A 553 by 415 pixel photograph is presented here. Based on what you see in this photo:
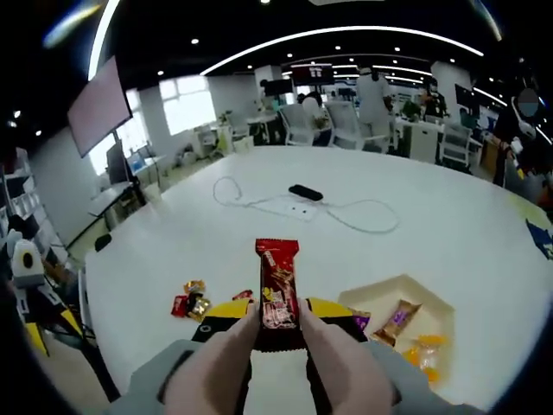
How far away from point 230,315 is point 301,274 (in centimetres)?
24.1

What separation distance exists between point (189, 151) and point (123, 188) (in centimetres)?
454.3

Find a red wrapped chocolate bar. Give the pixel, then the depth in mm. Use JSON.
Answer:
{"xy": [278, 281], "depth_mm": 117}

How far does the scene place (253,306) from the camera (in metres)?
0.092

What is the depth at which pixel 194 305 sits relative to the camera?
26.1 cm

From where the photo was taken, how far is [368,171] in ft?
2.007

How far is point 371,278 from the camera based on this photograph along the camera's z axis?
10.62 inches

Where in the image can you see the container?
(436, 302)

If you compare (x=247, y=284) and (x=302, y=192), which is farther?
(x=302, y=192)

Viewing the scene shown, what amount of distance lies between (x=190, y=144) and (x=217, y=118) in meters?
1.246

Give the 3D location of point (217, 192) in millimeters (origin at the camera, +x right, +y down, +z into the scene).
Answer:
(-229, -81, 646)

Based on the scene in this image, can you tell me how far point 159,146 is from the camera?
3.807 meters

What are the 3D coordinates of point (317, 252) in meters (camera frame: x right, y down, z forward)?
(0.073, 0.074, 0.343)

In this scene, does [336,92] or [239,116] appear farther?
[336,92]

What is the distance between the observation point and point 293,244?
0.457 ft

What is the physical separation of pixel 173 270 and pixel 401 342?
446 millimetres

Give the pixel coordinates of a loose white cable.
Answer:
(363, 217)

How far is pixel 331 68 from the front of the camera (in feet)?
6.521

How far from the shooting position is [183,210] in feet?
1.890

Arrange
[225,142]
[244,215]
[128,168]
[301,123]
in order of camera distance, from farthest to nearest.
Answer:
[225,142] → [301,123] → [128,168] → [244,215]
